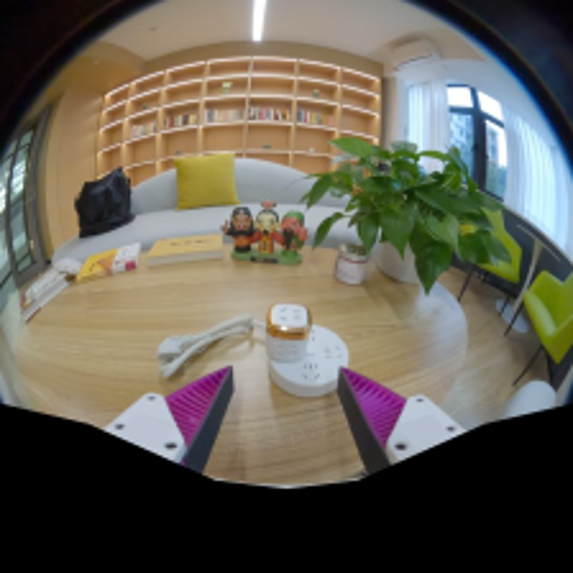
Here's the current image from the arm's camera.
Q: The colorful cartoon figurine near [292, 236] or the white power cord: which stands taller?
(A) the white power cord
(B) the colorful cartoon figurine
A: (B) the colorful cartoon figurine
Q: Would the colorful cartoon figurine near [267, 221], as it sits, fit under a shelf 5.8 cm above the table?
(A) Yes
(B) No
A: (B) No
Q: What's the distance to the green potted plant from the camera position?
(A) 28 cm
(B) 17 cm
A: (A) 28 cm
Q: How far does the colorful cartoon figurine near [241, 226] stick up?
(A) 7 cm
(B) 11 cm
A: (B) 11 cm
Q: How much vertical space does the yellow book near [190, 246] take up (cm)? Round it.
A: 3 cm
